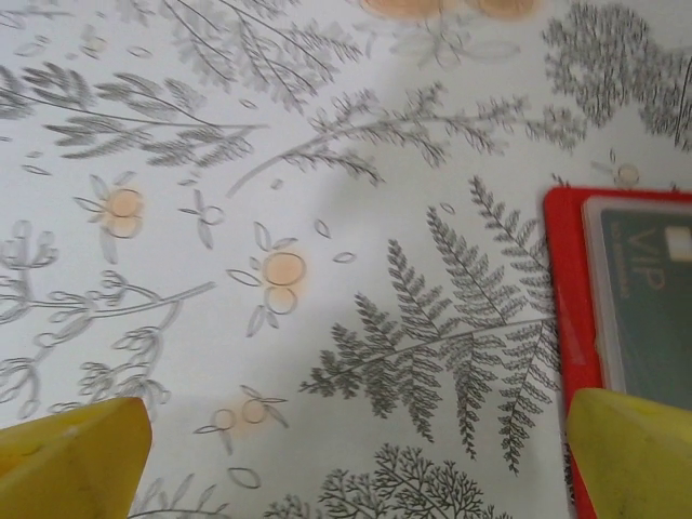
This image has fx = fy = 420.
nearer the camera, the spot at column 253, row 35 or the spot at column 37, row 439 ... spot at column 37, row 439
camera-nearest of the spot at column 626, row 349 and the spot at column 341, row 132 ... spot at column 626, row 349
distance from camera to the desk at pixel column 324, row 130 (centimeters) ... 15
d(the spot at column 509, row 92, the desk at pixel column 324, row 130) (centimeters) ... 7
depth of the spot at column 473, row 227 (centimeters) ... 14
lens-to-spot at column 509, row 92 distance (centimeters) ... 16
